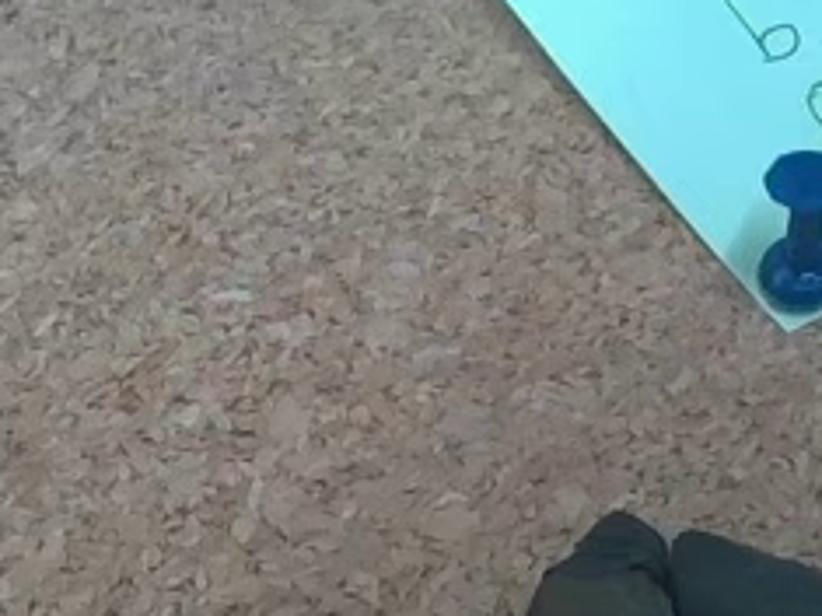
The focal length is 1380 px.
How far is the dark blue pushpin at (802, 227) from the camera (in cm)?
12.3
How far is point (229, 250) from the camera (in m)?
0.127
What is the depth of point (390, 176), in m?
0.133
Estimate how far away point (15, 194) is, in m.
0.131
